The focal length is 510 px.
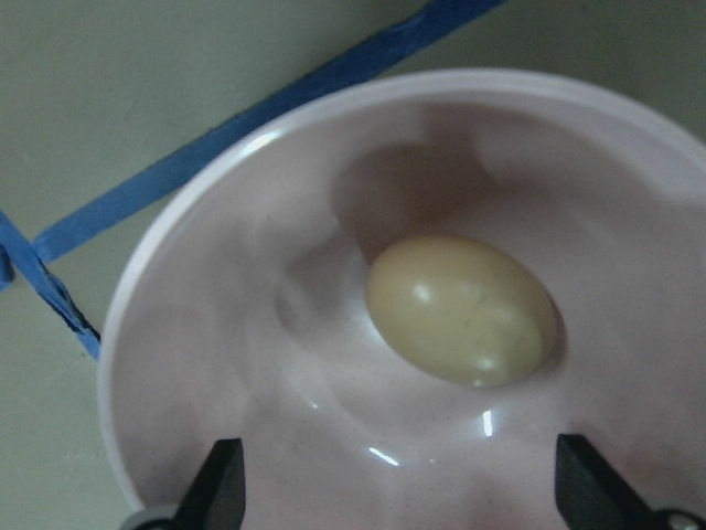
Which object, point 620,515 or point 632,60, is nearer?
point 620,515

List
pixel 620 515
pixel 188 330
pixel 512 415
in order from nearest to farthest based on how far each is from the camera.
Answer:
pixel 620 515 → pixel 188 330 → pixel 512 415

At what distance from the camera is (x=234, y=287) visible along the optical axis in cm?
14.6

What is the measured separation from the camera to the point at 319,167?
0.456 ft

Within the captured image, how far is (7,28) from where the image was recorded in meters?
0.14

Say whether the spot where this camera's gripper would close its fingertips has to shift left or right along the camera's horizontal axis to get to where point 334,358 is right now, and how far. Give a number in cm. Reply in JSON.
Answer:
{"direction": "left", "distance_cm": 2.0}

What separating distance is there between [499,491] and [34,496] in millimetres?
184

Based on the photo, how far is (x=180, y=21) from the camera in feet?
0.47

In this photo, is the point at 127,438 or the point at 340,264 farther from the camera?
the point at 340,264

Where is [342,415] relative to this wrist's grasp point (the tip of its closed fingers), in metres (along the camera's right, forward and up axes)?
(-0.017, 0.017, 0.006)

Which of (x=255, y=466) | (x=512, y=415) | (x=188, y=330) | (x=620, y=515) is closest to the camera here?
(x=620, y=515)

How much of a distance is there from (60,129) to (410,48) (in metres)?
0.11

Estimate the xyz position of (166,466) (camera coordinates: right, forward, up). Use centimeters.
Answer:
(-4.8, 12.8, -5.1)

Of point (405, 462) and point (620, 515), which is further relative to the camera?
point (405, 462)

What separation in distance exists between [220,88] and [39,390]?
13.1cm

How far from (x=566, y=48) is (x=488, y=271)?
71mm

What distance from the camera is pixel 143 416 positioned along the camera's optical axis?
121 millimetres

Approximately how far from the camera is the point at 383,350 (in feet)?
0.58

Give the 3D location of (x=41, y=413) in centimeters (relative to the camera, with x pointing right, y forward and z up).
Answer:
(-12.0, 19.2, -5.7)

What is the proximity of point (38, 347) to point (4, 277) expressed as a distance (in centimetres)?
2.8

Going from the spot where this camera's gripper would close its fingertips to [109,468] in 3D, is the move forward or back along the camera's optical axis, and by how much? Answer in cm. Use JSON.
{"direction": "forward", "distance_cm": 4.3}

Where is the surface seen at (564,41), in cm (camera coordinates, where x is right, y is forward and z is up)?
(6.0, 14.8, 6.5)

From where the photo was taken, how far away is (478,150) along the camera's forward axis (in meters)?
0.14

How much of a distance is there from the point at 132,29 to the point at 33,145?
0.05 metres

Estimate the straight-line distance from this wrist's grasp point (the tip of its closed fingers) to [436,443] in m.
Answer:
0.03

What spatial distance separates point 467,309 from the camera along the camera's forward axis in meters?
0.14

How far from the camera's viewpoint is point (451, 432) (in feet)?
0.59
